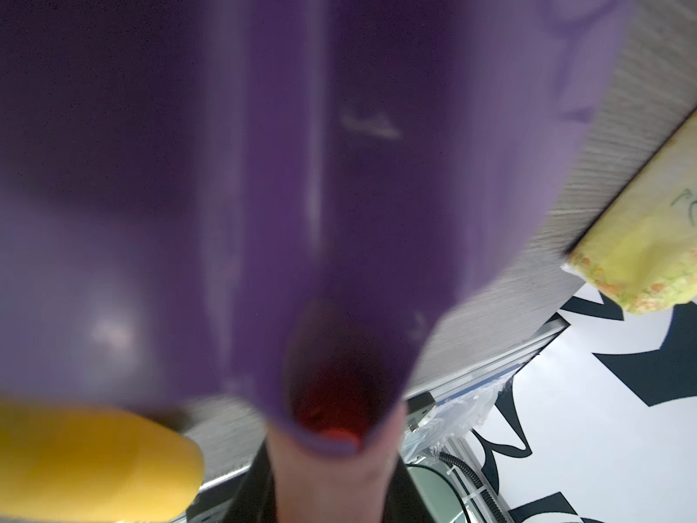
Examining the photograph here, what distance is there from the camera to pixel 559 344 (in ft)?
1.202

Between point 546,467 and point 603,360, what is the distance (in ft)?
0.568

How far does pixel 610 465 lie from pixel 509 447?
127mm

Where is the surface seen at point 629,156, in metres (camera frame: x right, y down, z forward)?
(0.125, -0.044, 0.137)

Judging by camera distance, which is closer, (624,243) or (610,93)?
(610,93)

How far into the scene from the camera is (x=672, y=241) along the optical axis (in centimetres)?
14.2

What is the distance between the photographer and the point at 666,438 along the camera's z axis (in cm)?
30.0

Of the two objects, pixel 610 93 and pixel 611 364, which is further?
pixel 611 364

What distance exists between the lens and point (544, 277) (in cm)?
20.2

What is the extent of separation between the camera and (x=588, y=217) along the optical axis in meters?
0.165

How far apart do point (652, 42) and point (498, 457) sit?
523mm

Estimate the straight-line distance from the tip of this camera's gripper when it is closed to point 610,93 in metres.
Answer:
0.137

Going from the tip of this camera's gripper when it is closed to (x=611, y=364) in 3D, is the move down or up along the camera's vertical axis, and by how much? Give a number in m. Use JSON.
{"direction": "down", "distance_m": 0.052}

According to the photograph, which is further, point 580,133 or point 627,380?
point 627,380

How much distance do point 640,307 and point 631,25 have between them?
0.131 meters

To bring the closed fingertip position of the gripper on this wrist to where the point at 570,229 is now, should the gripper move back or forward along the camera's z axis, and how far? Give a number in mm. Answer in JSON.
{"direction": "forward", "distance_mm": 70}

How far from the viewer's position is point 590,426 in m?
0.353

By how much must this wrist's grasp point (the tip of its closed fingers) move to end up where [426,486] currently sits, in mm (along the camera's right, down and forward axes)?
(127, 283, 375)

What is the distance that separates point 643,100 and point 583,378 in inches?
13.52

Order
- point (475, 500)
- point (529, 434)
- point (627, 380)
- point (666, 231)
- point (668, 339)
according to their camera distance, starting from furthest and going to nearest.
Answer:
point (475, 500), point (529, 434), point (627, 380), point (668, 339), point (666, 231)

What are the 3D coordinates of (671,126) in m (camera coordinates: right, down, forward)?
(0.143, -0.056, 0.137)

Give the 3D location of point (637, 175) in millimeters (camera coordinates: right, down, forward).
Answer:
(143, -40, 152)

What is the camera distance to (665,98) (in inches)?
4.67

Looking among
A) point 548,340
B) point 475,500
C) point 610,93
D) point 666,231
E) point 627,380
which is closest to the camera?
point 610,93

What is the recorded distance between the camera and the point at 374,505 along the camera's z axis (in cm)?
8.1

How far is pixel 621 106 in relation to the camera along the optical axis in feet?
0.357

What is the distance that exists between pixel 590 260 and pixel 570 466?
0.349 metres
